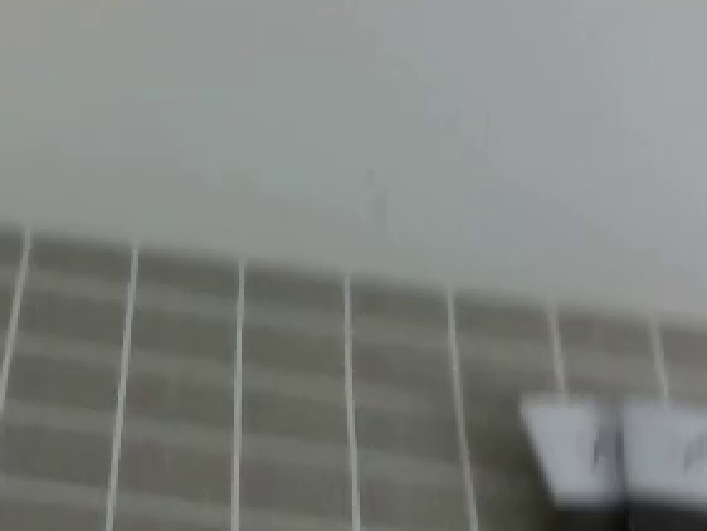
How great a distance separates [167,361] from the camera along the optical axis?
0.640 metres

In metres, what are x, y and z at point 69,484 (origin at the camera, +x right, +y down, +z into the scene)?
(-0.110, 0.085, 0.578)

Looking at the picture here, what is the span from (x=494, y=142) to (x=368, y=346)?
10.5cm

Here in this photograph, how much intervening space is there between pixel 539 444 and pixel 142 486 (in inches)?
6.55

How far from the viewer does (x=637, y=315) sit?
2.423ft

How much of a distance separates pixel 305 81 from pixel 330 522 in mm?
177

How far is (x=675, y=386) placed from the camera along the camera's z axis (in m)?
0.712

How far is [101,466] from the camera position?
58.8cm

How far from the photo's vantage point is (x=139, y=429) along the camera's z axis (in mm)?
609

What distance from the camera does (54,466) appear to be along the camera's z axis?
0.582 meters

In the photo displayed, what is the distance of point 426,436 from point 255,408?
74mm

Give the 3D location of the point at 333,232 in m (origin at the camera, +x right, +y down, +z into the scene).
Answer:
(-0.009, -0.015, 0.687)

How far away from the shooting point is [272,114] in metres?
0.631

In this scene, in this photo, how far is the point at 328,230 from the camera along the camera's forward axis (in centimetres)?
68.5

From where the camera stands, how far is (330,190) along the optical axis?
0.666 m

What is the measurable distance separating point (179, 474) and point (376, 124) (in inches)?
6.55

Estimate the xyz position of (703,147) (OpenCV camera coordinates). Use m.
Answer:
(0.144, -0.049, 0.662)

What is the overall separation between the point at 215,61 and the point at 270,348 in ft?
0.431
